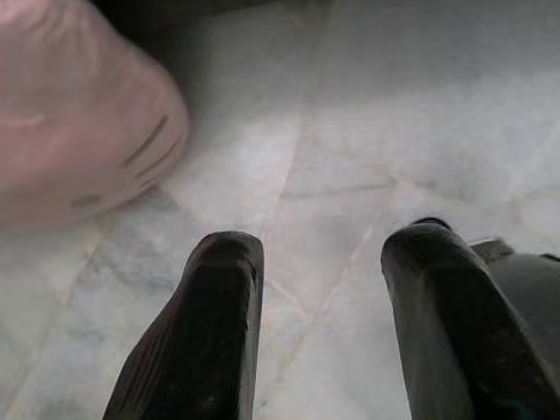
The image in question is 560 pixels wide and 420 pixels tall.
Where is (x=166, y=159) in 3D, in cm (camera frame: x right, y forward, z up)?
(-13.2, 57.5, 6.0)

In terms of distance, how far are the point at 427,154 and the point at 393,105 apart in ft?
0.252

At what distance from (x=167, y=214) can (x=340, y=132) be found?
0.258 meters

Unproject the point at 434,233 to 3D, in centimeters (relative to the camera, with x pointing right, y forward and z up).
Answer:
(2.8, 8.9, -0.4)

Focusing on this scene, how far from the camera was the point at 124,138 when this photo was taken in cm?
48.6

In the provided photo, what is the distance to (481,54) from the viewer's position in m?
0.613

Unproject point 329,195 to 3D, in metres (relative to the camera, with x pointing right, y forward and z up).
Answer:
(0.065, 0.641, 0.020)

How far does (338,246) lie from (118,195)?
0.924 ft

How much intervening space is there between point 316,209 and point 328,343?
7.05 inches

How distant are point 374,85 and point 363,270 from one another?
24.1cm

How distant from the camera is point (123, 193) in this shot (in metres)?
0.592

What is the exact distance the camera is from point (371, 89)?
0.633 m

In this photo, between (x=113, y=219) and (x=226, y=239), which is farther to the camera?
(x=113, y=219)

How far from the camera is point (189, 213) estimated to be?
2.188 ft

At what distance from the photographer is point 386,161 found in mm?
631

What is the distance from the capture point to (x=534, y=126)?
23.82 inches

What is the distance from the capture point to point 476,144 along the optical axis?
0.615 meters

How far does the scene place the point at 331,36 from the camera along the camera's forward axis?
64.0 centimetres

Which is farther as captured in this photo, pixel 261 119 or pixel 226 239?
pixel 261 119

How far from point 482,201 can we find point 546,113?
134 mm
